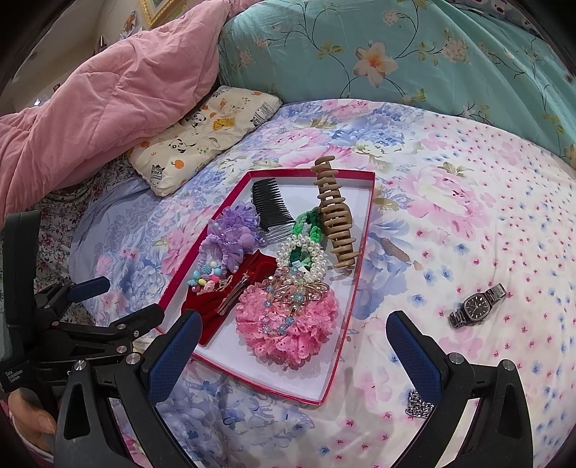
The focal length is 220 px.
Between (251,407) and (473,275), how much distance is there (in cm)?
26.7

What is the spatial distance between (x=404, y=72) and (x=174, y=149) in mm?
572

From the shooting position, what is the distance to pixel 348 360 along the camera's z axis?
173 millimetres

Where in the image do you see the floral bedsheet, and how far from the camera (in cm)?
(450, 202), 24.7 cm

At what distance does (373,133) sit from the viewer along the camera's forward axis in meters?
0.390

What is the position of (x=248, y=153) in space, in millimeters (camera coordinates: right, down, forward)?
(-102, -215, 472)

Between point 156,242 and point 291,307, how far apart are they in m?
0.307

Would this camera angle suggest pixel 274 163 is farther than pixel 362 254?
Yes

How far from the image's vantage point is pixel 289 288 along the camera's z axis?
20.8cm

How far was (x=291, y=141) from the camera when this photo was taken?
17.79 inches

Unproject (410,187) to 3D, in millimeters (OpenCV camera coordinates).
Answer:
(170, -86, 278)

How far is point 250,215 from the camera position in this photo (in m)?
0.282

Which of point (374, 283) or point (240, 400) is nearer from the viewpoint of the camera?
point (240, 400)

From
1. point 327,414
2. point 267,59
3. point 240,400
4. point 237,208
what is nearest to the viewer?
point 327,414

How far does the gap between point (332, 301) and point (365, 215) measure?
0.431ft

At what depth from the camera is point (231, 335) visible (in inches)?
8.37

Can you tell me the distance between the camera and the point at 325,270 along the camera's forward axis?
22.3 centimetres

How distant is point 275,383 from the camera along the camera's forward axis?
17.2 centimetres
